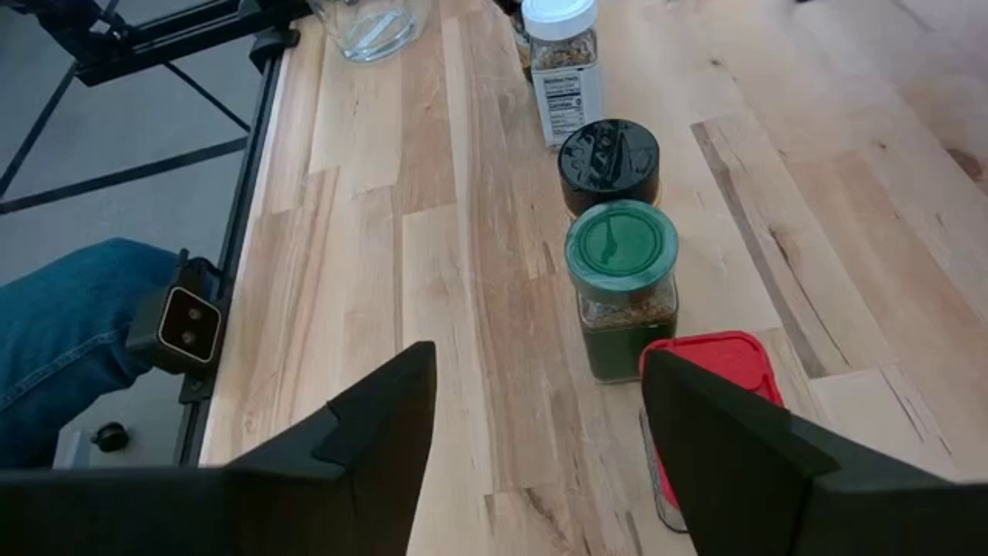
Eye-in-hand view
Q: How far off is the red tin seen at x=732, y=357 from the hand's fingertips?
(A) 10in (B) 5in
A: (B)
